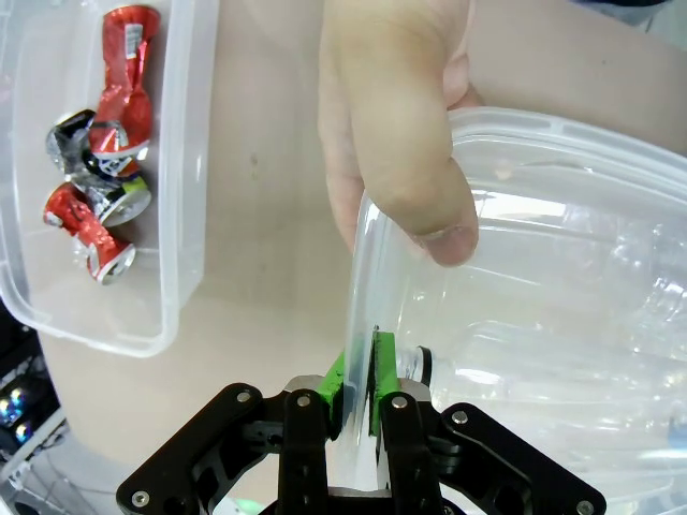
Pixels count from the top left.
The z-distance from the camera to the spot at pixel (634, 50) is 23 cm.
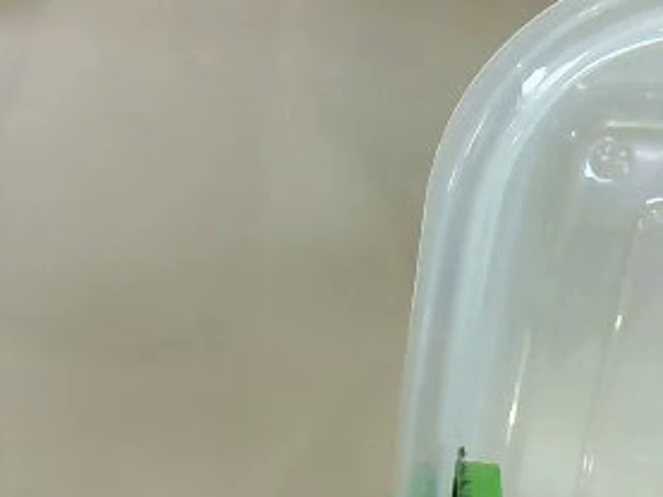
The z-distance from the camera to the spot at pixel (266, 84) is 29 cm.
